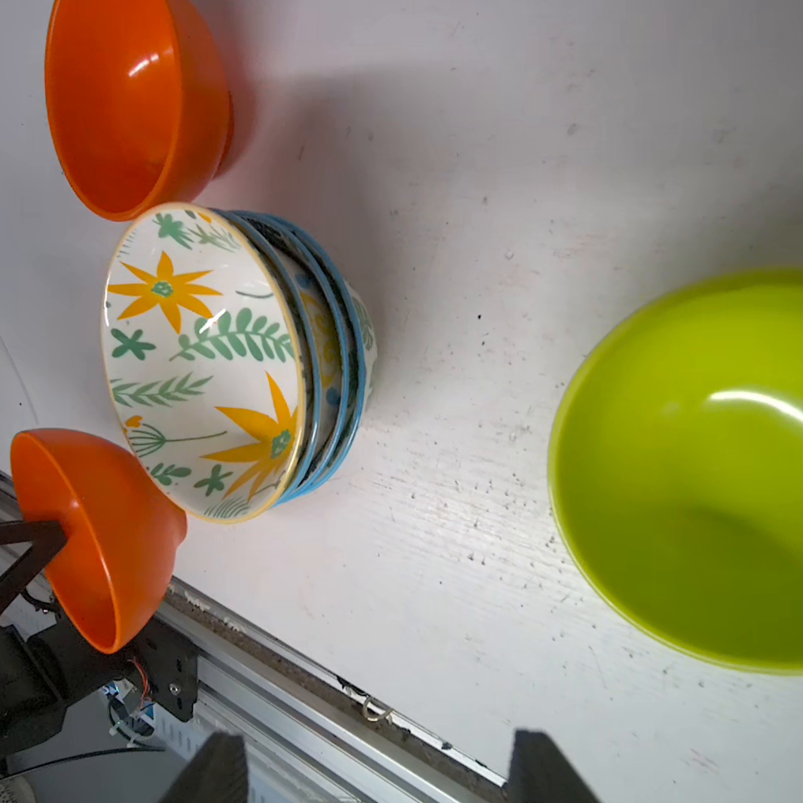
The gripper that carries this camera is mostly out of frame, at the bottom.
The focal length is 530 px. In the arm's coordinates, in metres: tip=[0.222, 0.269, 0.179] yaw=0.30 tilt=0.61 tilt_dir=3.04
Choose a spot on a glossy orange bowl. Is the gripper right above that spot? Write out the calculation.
Glossy orange bowl: at (139, 102)
Where the gripper would land: (587, 501)
Offset right in the image: about -0.249 m
Offset up in the image: about 0.181 m
Image right, in the arm's axes = (cos(yaw), sin(yaw)) = (cos(0.30), sin(0.30)) = (0.955, 0.296)
Image up, in the arm's axes = (-sin(yaw), cos(yaw)) = (-0.296, 0.955)
Move = offset right * image right + offset up * image up = -0.249 * (0.955, 0.296) + 0.181 * (-0.296, 0.955) = (-0.291, 0.099) m
New position = tip + move = (0.222, 0.269) + (-0.291, 0.099) = (-0.069, 0.368) m
Length of the move = sqrt((-0.291)^2 + 0.099^2) = 0.307 m
Lined up (within 0.02 m)? 0.307 >= 0.02, so no
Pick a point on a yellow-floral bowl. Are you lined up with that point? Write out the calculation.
Yellow-floral bowl: at (202, 339)
Where the gripper would land: (587, 501)
Offset right in the image: about -0.175 m
Offset up in the image: about 0.063 m
Image right, in the arm's axes = (cos(yaw), sin(yaw)) = (cos(0.30), sin(0.30)) = (0.955, 0.296)
Image up, in the arm's axes = (-sin(yaw), cos(yaw)) = (-0.296, 0.955)
Move = offset right * image right + offset up * image up = -0.175 * (0.955, 0.296) + 0.063 * (-0.296, 0.955) = (-0.186, 0.008) m
New position = tip + move = (0.222, 0.269) + (-0.186, 0.008) = (0.036, 0.277) m
Length of the move = sqrt((-0.186)^2 + 0.008^2) = 0.186 m
Lined up (within 0.02 m)? 0.186 >= 0.02, so no
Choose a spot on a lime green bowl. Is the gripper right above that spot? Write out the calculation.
Lime green bowl: at (793, 458)
Where the gripper would land: (587, 501)
Offset right in the image: about 0.067 m
Offset up in the image: about 0.030 m
Image right, in the arm's axes = (cos(yaw), sin(yaw)) = (cos(0.30), sin(0.30)) = (0.955, 0.296)
Image up, in the arm's axes = (-sin(yaw), cos(yaw)) = (-0.296, 0.955)
Move = offset right * image right + offset up * image up = 0.067 * (0.955, 0.296) + 0.030 * (-0.296, 0.955) = (0.055, 0.048) m
New position = tip + move = (0.222, 0.269) + (0.055, 0.048) = (0.277, 0.317) m
Length of the move = sqrt(0.055^2 + 0.048^2) = 0.073 m
Lined up (within 0.02 m)? 0.073 >= 0.02, so no
